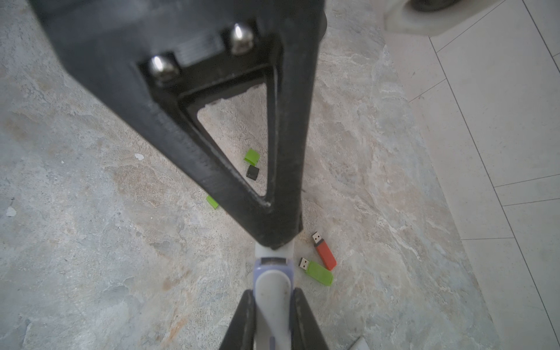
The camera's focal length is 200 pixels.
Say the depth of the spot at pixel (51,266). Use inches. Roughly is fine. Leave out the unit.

7

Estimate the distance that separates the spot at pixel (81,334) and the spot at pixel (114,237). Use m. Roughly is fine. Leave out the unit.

0.08

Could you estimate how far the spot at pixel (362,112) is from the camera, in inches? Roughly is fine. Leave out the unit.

16

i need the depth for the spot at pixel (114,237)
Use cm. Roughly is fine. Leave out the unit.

20

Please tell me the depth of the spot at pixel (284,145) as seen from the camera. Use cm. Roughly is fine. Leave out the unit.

6

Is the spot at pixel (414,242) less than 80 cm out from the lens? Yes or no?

yes

